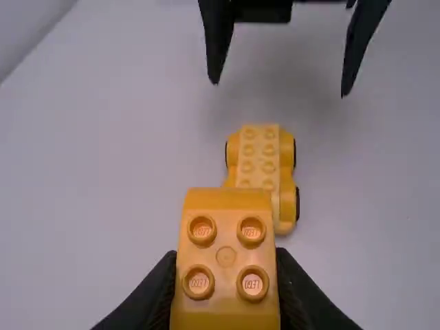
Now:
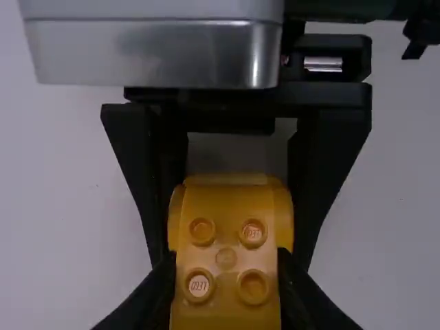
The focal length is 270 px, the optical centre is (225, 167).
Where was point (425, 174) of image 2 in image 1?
[386, 132]
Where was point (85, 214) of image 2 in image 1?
[180, 150]
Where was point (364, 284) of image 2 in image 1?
[339, 185]
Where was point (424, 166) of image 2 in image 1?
[386, 127]
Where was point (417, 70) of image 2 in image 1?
[390, 74]
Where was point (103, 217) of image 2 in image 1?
[190, 152]
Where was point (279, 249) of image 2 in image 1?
on the gripper
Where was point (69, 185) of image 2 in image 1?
[171, 136]
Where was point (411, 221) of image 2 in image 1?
[372, 156]
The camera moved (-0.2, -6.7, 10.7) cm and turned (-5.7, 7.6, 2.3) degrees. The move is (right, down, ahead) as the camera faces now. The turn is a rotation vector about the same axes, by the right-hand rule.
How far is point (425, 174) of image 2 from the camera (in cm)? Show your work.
Same point in image 1: (386, 132)
Lens distortion: small
Without the rotation = (386, 132) rotated by (5.7, -7.6, -2.3) degrees = (341, 102)
Disparity in x = 341 - 425 = -84 px
Pixels from centre = 341 - 225 = 116 px
Depth = (focal length * move right - pixels from centre * move ahead) / disparity = (270 * (-0.2) - 116 * 10.7) / (-84) = (-54 - 1241.2) / (-84) = -1295.2 / (-84) = 15.4 cm
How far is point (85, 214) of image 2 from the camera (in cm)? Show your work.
Same point in image 1: (180, 150)
Lens distortion: small
Without the rotation = (180, 150) rotated by (5.7, -7.6, -2.3) degrees = (140, 124)
Disparity in y = 124 - 214 = -90 px
Pixels from centre = 124 - 167 = -43 px
Depth = (focal length * move down - pixels from centre * move ahead) / disparity = (270 * (-6.7) - (-43) * 10.7) / (-90) = (-1809 - (-460.1)) / (-90) = -1348.9 / (-90) = 15.0 cm
